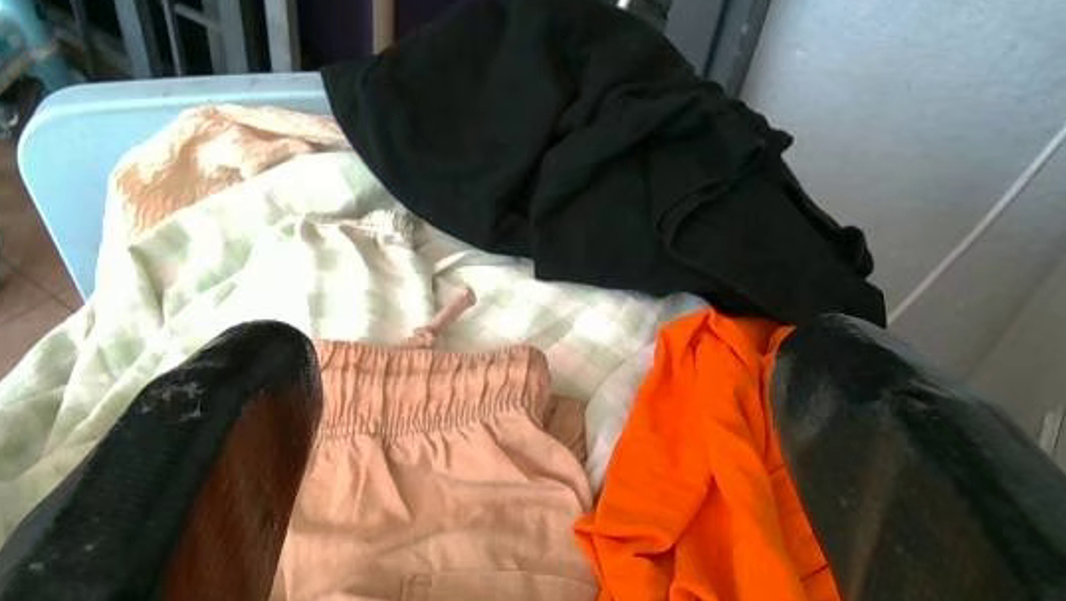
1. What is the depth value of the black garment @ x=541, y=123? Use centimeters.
It's 35.2 cm away.
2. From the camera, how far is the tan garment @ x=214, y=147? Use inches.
Estimated at 15.1 in.
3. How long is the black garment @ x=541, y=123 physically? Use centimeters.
23.9 cm.
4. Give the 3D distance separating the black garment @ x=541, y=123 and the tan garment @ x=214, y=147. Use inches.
That's roughly 6.2 in.
